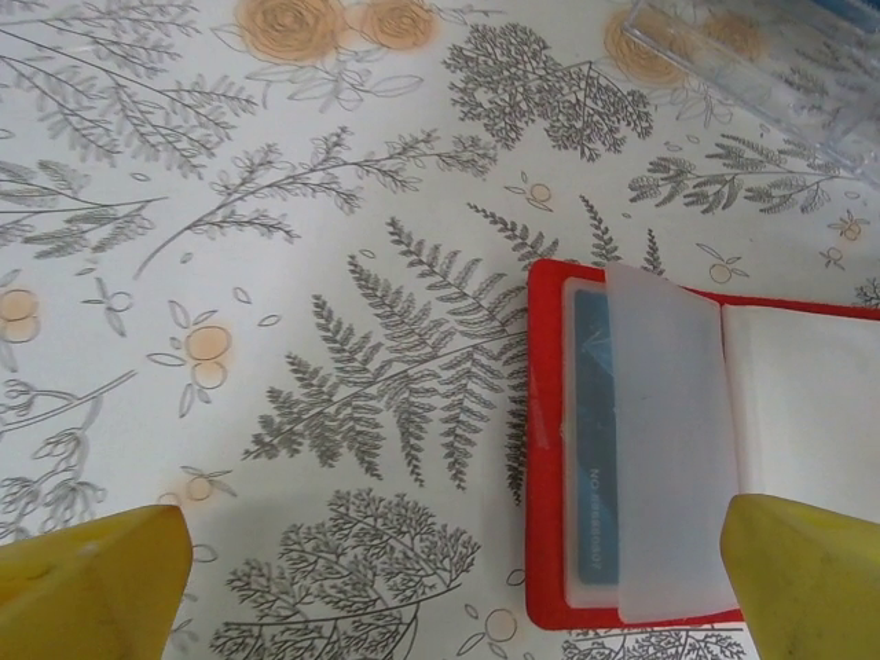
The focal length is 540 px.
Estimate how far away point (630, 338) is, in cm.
17.1
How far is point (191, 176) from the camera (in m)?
0.18
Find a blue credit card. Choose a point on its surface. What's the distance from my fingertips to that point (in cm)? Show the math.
Where the fingertips would meet: at (454, 526), depth ≈ 9.4 cm
Blue credit card: at (594, 374), depth ≈ 16.5 cm
Ahead = object depth - fingertip depth = 16.5 - 9.4 = 7.1 cm
Right of the fingertips ≈ 4.5 cm
Down from the fingertips ≈ -2.1 cm
Distance = √(ahead² + right² + down²) = √(7.1² + 4.5² + (-2.1)²) = 8.7 cm
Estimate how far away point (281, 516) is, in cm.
15.5
